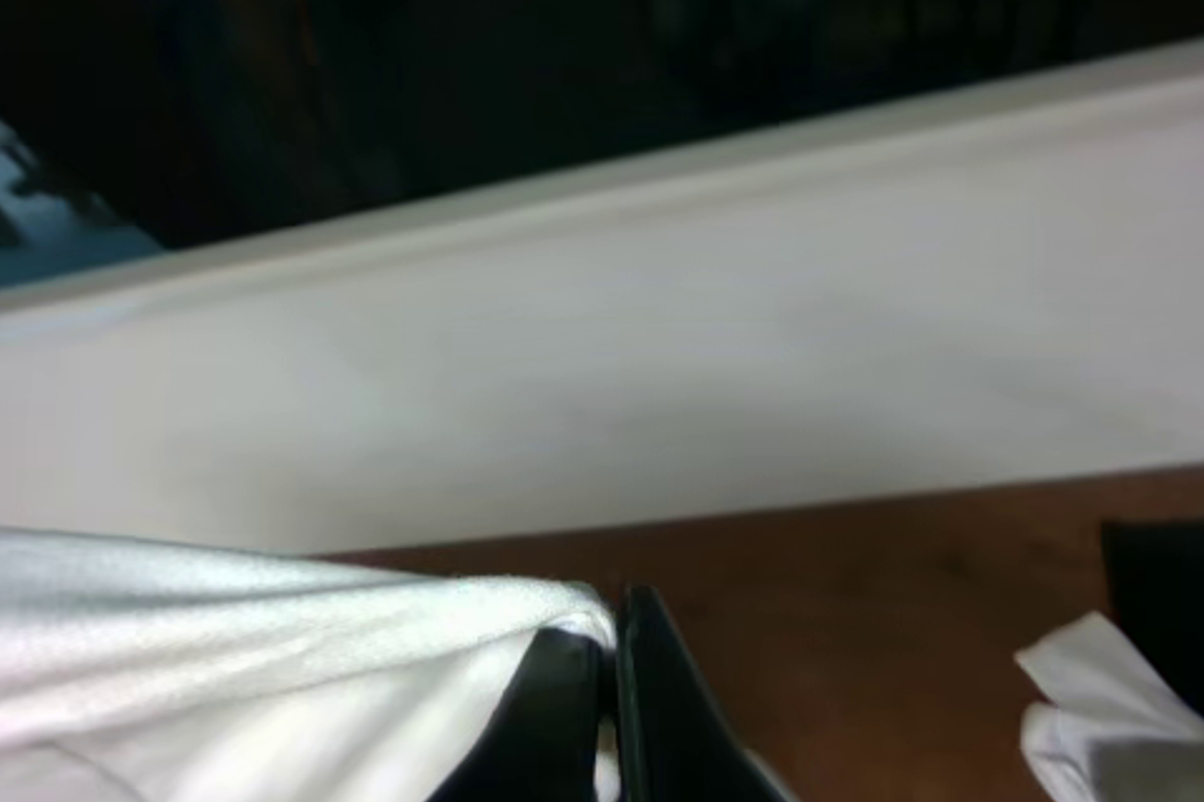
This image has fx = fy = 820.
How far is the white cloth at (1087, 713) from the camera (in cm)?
61.1
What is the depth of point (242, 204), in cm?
69.1
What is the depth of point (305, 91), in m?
0.623
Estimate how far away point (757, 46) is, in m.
0.578
